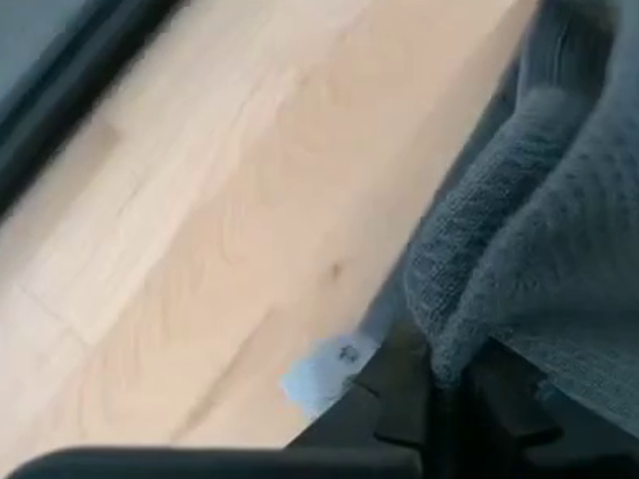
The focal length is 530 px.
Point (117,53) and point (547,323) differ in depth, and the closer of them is point (547,323).
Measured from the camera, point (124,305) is 24 cm away.
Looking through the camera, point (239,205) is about 23 cm away.
